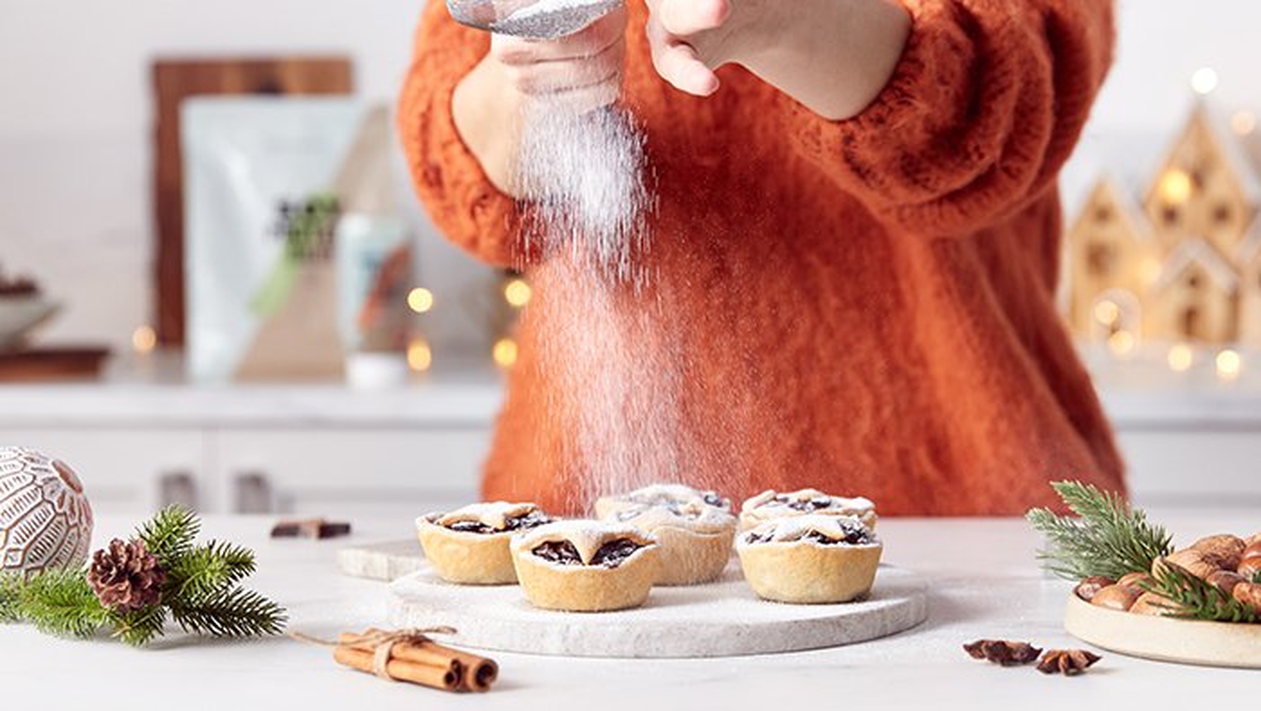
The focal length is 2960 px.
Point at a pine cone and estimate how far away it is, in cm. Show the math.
Location: (127, 576)
Edge pixels: (92, 558), (161, 594)
Span in pixels = √((161 − 92)² + (594 − 558)²) = 78 px
Actual span ≈ 3.6 cm
Depth = focal length × actual span ÷ span in pixels = 2960 × 3.6 ÷ 78 = 136.6 cm
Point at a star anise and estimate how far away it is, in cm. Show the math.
Location: (1002, 652)
Edge pixels: (964, 648), (1038, 654)
Span in pixels = √((1038 − 964)² + (654 − 648)²) = 74 px
Actual span ≈ 3.3 cm
Depth = focal length × actual span ÷ span in pixels = 2960 × 3.3 ÷ 74 = 132.0 cm
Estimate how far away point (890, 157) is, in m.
1.700
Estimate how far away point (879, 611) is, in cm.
140.8
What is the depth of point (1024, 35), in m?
1.700
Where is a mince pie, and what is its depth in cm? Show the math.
Location: (586, 566)
Edge pixels: (516, 564), (658, 567)
Span in pixels = √((658 − 516)² + (567 − 564)²) = 142 px
Actual span ≈ 6.8 cm
Depth = focal length × actual span ÷ span in pixels = 2960 × 6.8 ÷ 142 = 141.7 cm
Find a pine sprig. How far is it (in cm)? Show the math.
Location: (1097, 535)
Edge pixels: (1029, 521), (1171, 549)
Span in pixels = √((1171 − 1029)² + (549 − 521)²) = 145 px
Actual span ≈ 7.0 cm
Depth = focal length × actual span ÷ span in pixels = 2960 × 7.0 ÷ 145 = 142.9 cm
